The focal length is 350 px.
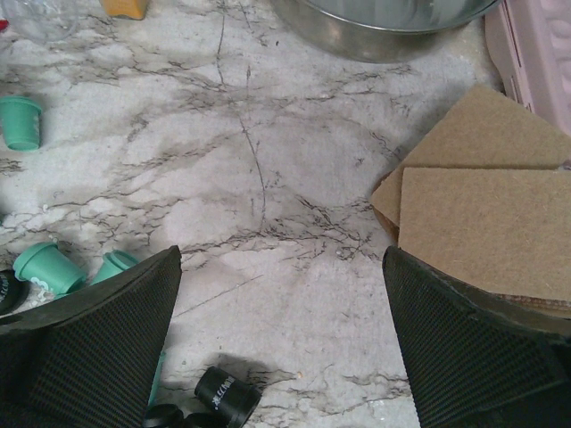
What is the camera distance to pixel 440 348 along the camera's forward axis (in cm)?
9.3

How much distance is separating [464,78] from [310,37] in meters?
0.174

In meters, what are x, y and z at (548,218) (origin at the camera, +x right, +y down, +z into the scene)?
(0.203, 0.002, 0.270)

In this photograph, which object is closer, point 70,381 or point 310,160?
point 70,381

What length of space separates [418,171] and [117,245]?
271 millimetres

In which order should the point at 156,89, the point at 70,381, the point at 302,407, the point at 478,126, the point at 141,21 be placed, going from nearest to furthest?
the point at 70,381, the point at 302,407, the point at 478,126, the point at 156,89, the point at 141,21

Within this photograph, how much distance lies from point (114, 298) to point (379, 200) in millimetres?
263

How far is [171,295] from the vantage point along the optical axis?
5.47 inches

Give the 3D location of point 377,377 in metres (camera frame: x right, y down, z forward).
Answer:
(0.074, 0.133, 0.287)

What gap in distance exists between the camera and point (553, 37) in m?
0.336

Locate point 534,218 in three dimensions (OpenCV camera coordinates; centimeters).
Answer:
(19.4, 0.2, 27.2)

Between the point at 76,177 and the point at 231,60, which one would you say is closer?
the point at 76,177

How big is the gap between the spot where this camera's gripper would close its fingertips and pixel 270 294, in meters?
0.161

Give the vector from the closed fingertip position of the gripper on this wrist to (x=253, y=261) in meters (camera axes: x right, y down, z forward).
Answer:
(-0.024, 0.022, 0.161)

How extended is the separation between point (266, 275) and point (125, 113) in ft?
0.704

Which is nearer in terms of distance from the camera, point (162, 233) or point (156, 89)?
point (162, 233)

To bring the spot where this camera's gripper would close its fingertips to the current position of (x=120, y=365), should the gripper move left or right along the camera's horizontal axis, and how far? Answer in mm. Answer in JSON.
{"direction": "left", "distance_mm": 41}

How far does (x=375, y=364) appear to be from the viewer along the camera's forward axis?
29.0 centimetres

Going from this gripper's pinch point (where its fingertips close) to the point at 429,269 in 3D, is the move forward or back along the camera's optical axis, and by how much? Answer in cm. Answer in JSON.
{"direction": "back", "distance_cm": 3.4}

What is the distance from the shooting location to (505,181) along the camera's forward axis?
0.282 meters

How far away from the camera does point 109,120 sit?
34.4 centimetres

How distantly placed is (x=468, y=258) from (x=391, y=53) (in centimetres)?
21.9

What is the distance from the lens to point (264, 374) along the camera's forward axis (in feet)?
0.927

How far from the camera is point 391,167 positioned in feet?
1.131

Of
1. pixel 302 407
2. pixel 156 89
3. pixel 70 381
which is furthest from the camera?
pixel 156 89

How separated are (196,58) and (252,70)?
6.2cm

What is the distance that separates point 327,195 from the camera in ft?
1.091
